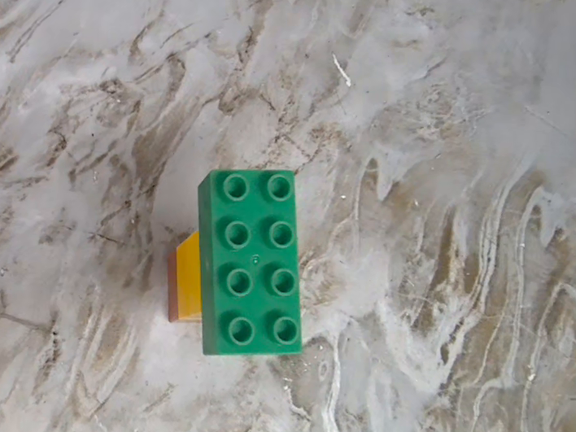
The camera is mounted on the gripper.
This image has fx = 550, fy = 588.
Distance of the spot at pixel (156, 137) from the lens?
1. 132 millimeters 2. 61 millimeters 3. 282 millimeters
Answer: 3.
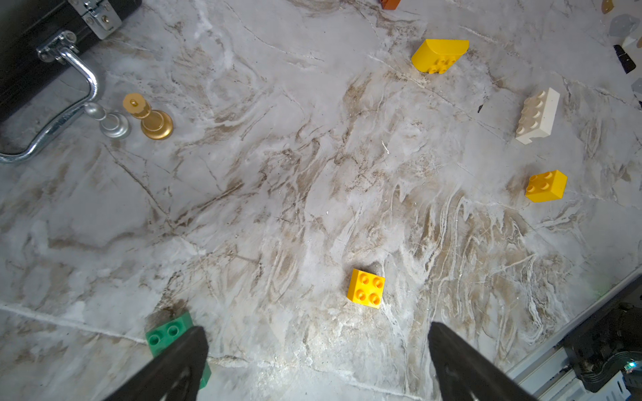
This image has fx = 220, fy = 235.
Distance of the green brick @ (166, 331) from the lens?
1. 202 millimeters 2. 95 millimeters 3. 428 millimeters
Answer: 1.
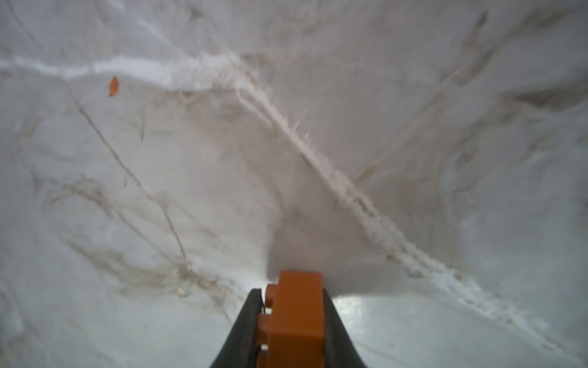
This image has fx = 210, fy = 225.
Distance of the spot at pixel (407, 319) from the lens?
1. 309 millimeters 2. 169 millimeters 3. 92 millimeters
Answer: 3.
